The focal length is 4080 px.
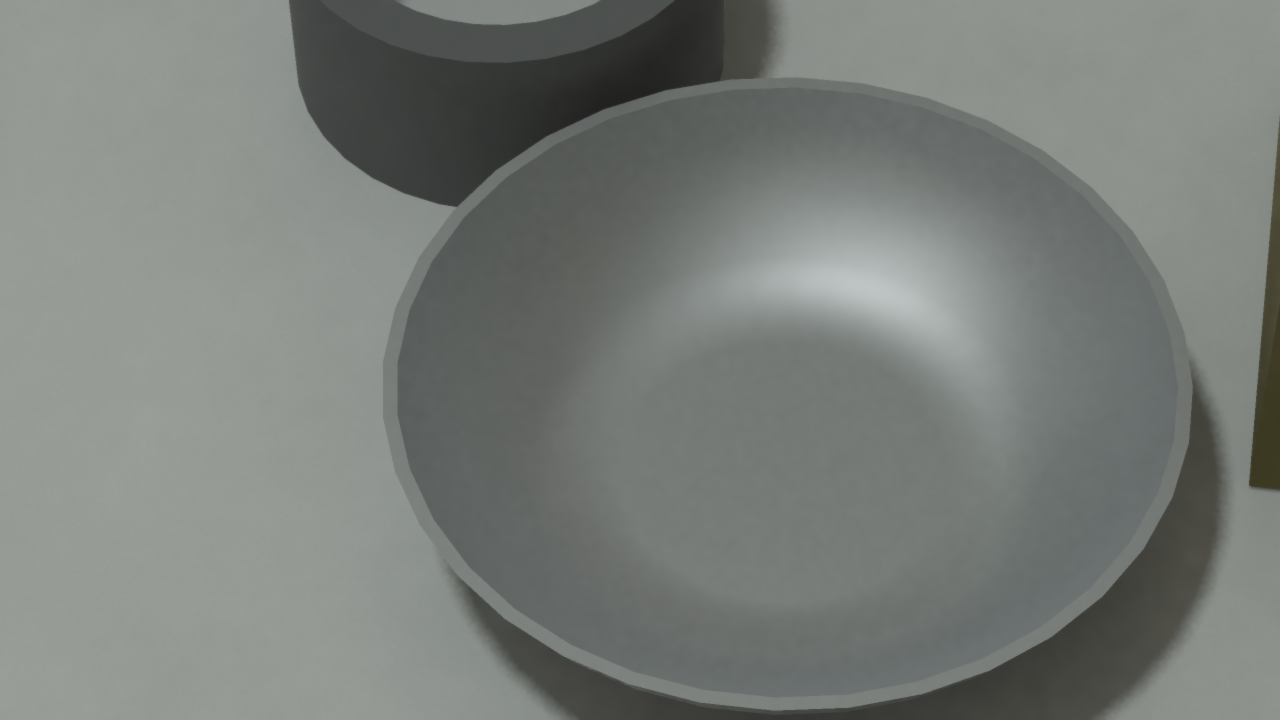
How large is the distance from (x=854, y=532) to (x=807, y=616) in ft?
0.077

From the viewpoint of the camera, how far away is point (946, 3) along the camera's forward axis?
943 millimetres

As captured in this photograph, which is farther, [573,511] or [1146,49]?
[1146,49]

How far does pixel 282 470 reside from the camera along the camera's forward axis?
0.860 m

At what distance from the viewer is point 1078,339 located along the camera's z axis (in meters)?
0.855

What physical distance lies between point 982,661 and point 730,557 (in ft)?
0.246

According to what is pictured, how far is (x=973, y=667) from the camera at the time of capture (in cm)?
78.2

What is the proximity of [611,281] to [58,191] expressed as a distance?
13.0 cm

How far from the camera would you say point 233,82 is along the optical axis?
3.050 feet

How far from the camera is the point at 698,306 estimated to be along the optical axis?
0.879 m

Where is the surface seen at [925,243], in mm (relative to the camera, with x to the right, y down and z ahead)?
(61, -25, 878)

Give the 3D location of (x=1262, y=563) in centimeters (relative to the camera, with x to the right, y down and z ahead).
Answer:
(12.8, 4.2, 84.1)

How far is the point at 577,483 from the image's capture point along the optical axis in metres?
0.851

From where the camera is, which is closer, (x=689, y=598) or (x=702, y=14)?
(x=689, y=598)

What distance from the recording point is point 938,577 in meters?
0.835

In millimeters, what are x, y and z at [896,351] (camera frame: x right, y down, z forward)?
(55, -2, 872)

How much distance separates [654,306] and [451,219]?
0.051 meters

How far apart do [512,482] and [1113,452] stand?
4.87 inches

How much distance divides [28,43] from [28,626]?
6.48 inches

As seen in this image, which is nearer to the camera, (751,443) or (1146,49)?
(751,443)

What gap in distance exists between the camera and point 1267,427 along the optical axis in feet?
2.745
